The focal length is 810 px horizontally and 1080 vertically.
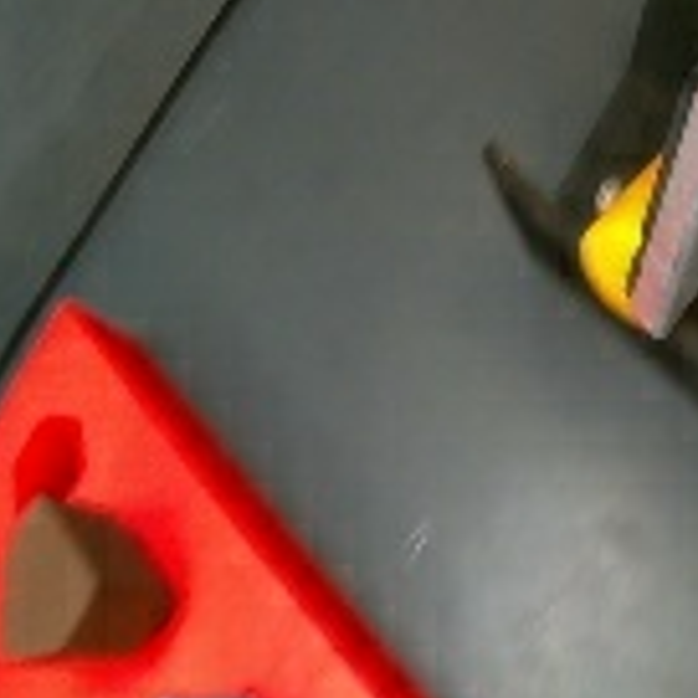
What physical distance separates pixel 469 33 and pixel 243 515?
7.76 inches

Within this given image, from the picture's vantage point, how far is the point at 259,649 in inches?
11.95

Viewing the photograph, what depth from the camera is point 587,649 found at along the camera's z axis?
302 millimetres

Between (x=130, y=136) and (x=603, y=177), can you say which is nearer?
(x=603, y=177)

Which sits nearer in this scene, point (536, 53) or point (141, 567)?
point (141, 567)

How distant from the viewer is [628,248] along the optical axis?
242 mm

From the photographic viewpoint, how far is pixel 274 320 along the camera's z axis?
0.39 metres

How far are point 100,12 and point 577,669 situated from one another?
0.34 meters

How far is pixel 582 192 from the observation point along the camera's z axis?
1.084 ft

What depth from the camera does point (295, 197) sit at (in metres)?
0.40

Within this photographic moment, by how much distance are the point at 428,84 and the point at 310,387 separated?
0.401 feet

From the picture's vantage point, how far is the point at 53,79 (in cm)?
42.9

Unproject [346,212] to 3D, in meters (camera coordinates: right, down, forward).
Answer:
(-0.001, -0.049, 0.386)

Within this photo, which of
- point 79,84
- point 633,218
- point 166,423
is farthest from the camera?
point 79,84

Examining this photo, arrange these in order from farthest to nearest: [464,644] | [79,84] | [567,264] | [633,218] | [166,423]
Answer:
1. [79,84]
2. [166,423]
3. [464,644]
4. [567,264]
5. [633,218]

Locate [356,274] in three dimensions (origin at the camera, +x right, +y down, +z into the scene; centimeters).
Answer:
(0.4, -2.6, 37.7)

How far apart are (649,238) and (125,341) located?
0.32 meters

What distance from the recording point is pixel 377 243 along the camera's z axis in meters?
0.38

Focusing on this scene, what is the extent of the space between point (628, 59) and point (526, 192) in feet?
0.34

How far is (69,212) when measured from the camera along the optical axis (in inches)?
17.56

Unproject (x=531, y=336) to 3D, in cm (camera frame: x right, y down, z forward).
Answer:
(7.7, -0.4, 33.5)

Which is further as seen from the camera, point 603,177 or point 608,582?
point 603,177

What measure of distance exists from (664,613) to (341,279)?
17.7 centimetres
